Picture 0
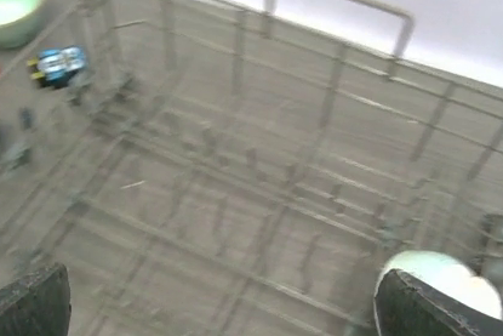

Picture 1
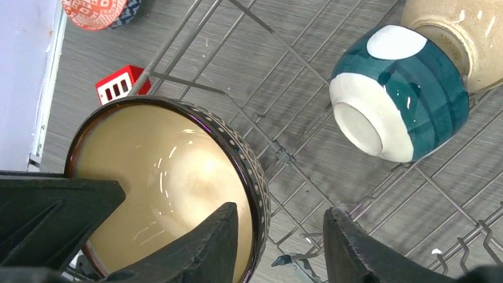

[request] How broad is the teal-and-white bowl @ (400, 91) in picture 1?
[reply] That'd be about 0.102 meters.
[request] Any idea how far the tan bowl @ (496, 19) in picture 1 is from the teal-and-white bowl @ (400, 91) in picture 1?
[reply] Close to 0.080 meters.
